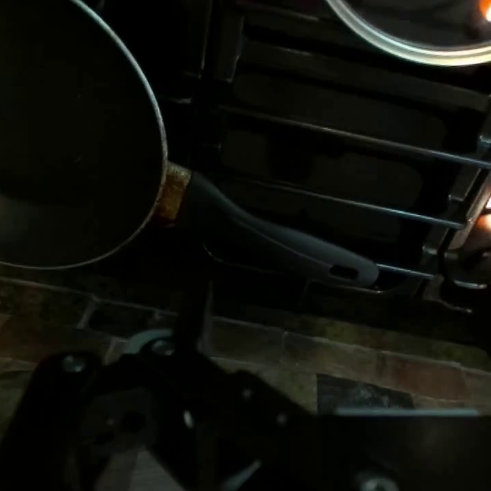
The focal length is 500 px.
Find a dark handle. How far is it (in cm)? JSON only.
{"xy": [296, 251], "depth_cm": 32.5}
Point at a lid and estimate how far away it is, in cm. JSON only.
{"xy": [451, 33], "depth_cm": 29.4}
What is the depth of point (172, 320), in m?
0.513
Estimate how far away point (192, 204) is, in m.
0.327
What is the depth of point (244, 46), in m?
0.335
